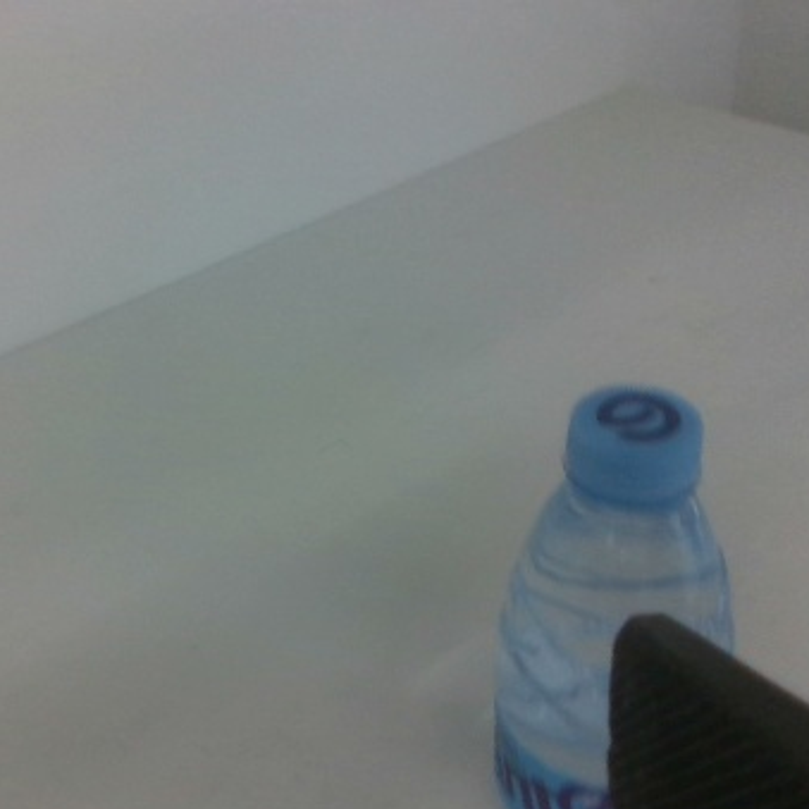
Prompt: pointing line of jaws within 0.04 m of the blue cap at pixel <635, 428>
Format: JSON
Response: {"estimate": false}

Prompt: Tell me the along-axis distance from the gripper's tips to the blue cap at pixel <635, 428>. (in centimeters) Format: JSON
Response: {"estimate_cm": 14.1}

